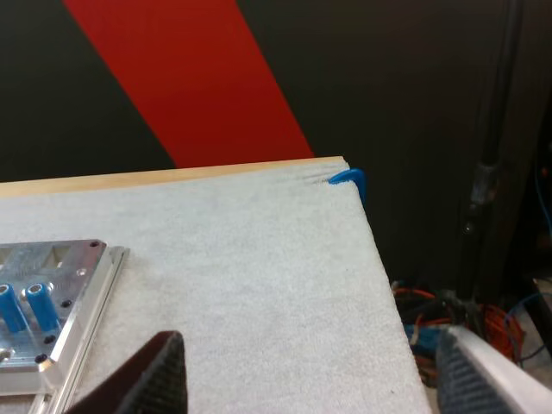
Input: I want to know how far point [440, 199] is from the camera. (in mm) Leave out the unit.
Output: 1231
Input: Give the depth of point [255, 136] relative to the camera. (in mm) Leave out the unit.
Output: 1129
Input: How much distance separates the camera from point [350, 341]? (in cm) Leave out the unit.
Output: 54.0
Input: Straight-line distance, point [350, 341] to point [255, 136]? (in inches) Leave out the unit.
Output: 26.5
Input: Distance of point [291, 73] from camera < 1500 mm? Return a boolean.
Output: True
